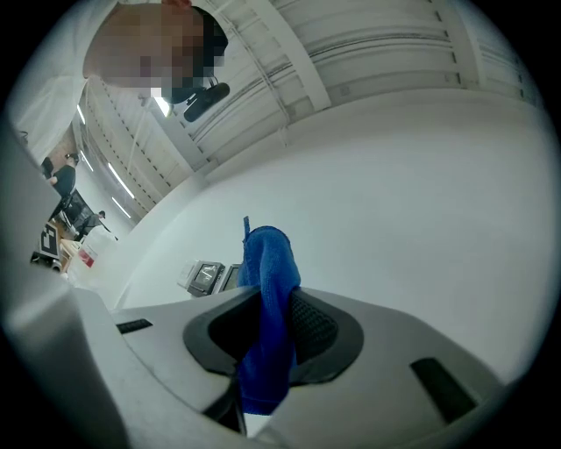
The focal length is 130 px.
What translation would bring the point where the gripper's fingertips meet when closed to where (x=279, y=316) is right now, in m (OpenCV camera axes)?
(0.006, 0.022, -0.014)

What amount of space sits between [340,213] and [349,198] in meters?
0.043

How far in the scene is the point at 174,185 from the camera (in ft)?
7.132

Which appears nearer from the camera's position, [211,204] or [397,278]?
[397,278]

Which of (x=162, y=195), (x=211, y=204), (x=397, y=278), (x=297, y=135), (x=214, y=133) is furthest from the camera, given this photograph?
(x=162, y=195)

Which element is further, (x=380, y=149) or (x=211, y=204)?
(x=211, y=204)

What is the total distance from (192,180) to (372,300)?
185.6 centimetres

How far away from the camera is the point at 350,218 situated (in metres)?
0.207

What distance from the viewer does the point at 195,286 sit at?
0.848 ft

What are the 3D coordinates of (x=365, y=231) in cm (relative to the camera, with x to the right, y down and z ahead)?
(12.6, 1.3, 17.6)

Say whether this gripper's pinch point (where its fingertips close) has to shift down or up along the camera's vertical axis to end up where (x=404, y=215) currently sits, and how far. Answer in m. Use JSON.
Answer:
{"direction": "up", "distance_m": 0.063}

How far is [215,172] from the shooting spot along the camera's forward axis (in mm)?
1405

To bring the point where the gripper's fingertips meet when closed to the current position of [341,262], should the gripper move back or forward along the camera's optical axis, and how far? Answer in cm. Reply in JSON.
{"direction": "forward", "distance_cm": 5.9}

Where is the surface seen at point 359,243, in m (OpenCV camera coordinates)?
(0.111, 0.030, 0.169)

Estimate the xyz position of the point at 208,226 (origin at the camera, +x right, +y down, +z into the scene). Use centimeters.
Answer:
(-30.0, 1.9, 50.5)

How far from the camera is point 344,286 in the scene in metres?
0.141

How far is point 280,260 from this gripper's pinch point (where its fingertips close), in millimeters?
22

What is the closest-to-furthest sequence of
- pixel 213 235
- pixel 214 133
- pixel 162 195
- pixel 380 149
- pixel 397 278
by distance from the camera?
pixel 397 278 < pixel 380 149 < pixel 213 235 < pixel 214 133 < pixel 162 195

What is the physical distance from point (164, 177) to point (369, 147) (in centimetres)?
322.3

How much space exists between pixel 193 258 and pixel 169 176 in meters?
2.684

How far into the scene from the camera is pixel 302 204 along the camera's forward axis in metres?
0.305

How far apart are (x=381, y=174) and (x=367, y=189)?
58 millimetres

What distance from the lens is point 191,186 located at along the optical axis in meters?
1.390

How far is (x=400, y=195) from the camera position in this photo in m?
0.177

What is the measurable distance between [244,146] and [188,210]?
1015mm

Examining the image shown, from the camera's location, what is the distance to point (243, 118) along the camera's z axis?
123.4 centimetres

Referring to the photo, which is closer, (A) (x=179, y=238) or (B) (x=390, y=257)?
(B) (x=390, y=257)
